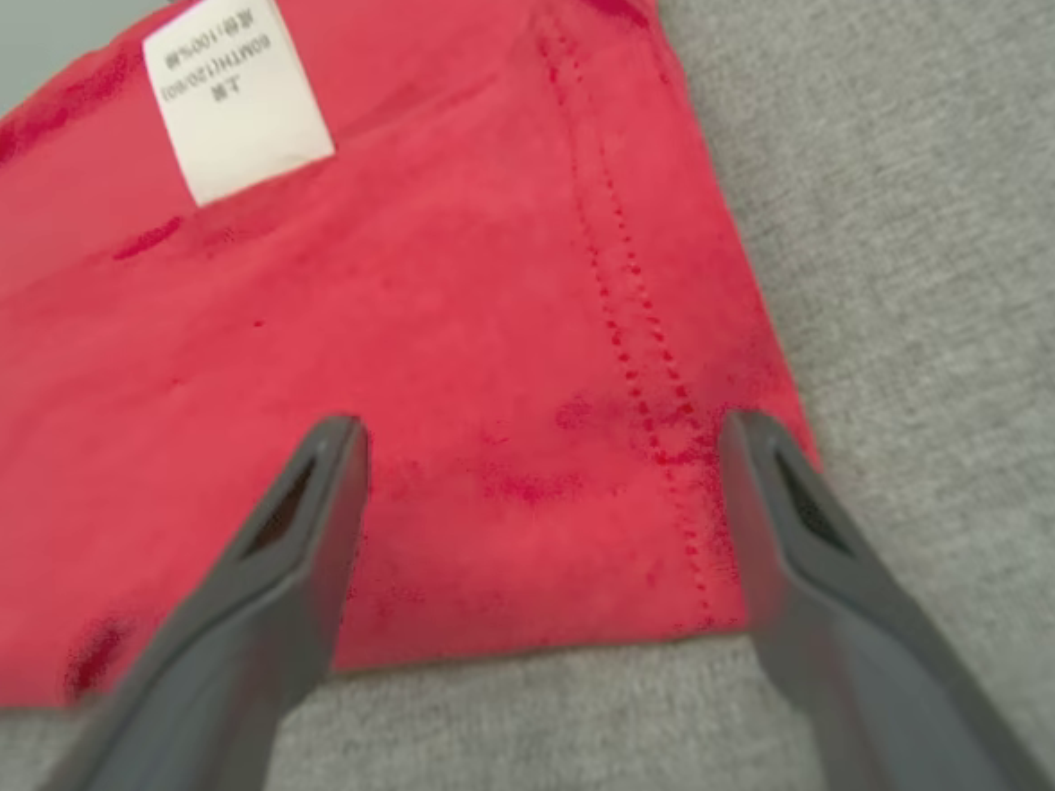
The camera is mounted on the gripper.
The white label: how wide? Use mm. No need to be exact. 27
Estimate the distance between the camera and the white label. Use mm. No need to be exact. 155
